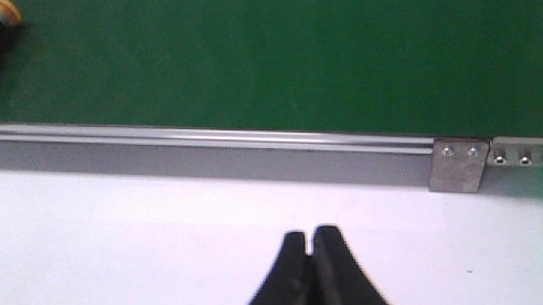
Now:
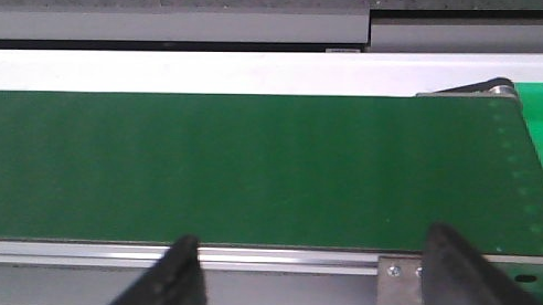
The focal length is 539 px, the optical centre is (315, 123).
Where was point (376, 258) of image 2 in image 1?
[432, 140]
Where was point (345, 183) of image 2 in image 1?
[403, 69]
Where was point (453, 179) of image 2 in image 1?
[508, 63]
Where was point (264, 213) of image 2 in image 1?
[327, 100]
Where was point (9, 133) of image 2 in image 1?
[86, 23]
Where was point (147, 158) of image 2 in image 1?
[215, 47]
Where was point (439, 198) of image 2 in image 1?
[494, 82]
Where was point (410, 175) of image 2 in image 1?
[465, 59]
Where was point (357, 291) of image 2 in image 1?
[412, 163]
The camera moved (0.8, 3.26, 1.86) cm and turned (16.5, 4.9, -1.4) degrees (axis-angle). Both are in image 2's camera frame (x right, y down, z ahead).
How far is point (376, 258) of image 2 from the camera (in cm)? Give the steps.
Same point in image 1: (432, 140)
Lens distortion: small
Corrected for the turn = (432, 140) rotated by (-16.5, -4.9, 1.4) degrees = (387, 302)
Parallax in y = 302 - 258 = 44 px
Pixels from centre = 302 - 123 = 179 px
Depth = (focal length · move down - pixels from centre · move ahead) / parallax = (539 · 3.26 - 179 · 1.86) / 44 = (1757.14 - 332.94) / 44 = 1424.2 / 44 = 32.4 cm
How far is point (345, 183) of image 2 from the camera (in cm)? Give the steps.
Same point in image 1: (403, 69)
Lens distortion: small
Corrected for the turn = (403, 69) rotated by (-16.5, -4.9, 1.4) degrees = (356, 227)
Parallax in y = 227 - 183 = 44 px
Pixels from centre = 227 - 123 = 104 px
Depth = (focal length · move down - pixels from centre · move ahead) / parallax = (539 · 3.26 - 104 · 1.86) / 44 = (1757.14 - 193.44) / 44 = 1563.7 / 44 = 35.5 cm
